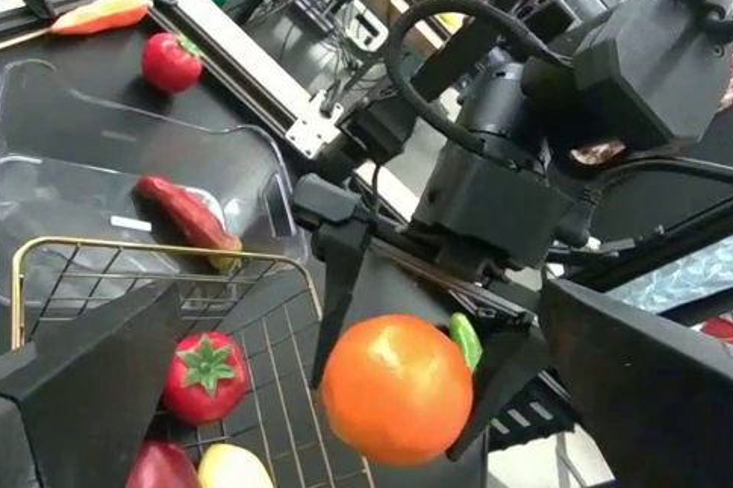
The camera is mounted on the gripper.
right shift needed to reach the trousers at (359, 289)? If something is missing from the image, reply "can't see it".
can't see it
